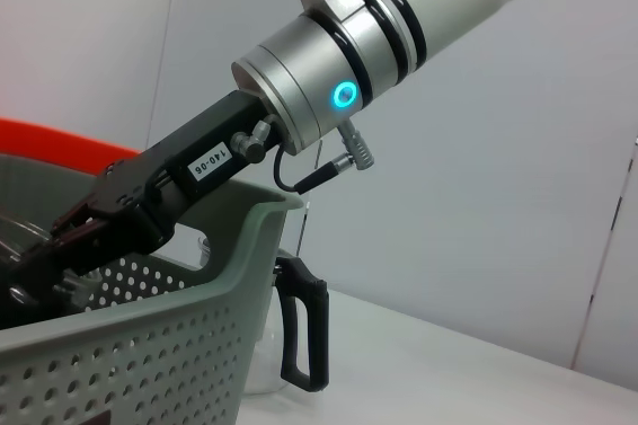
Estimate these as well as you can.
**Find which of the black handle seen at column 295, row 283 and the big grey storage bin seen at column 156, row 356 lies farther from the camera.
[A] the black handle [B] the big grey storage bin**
A

